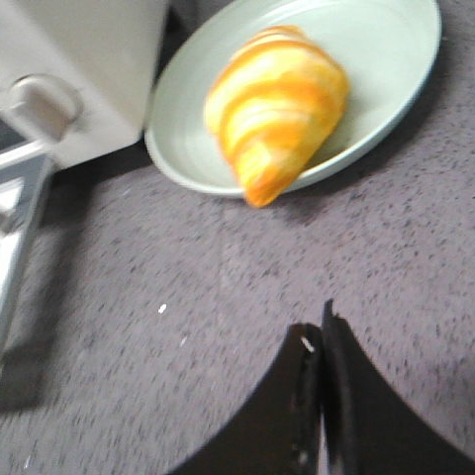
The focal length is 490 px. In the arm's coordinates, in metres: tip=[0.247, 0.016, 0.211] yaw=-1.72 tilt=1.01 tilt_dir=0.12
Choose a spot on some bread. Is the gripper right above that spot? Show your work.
Bread: at (277, 99)
Going straight down, the gripper lands at: (423, 439)
Error right in the picture ~ -0.039 m
Error up in the picture ~ 0.152 m
Picture right, in the arm's axes = (cos(yaw), sin(yaw)) = (cos(-1.72), sin(-1.72)) = (-0.149, -0.989)
Picture up, in the arm's axes = (-sin(yaw), cos(yaw)) = (0.989, -0.149)
Move = error right * picture right + error up * picture up = -0.039 * (-0.149, -0.989) + 0.152 * (0.989, -0.149) = (0.156, 0.016) m
Goal = tip + move = (0.247, 0.016) + (0.156, 0.016) = (0.403, 0.032) m
Distance to move = sqrt(0.156**2 + 0.016**2) = 0.157 m
Lined up (within 0.02 m)? 0.157 >= 0.02, so no
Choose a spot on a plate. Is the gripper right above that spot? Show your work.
Plate: at (383, 40)
Going straight down, the gripper lands at: (423, 439)
Error right in the picture ~ 0.009 m (measured in the arm's xy plane; from this camera angle, the point appears left of the landing spot)
Error up in the picture ~ 0.238 m
Picture right, in the arm's axes = (cos(yaw), sin(yaw)) = (cos(-1.72), sin(-1.72)) = (-0.149, -0.989)
Picture up, in the arm's axes = (-sin(yaw), cos(yaw)) = (0.989, -0.149)
Move = error right * picture right + error up * picture up = 0.009 * (-0.149, -0.989) + 0.238 * (0.989, -0.149) = (0.234, -0.044) m
Goal = tip + move = (0.247, 0.016) + (0.234, -0.044) = (0.481, -0.028) m
Distance to move = sqrt(0.234**2 + (-0.044)**2) = 0.238 m
Lined up (within 0.02 m)? 0.238 >= 0.02, so no
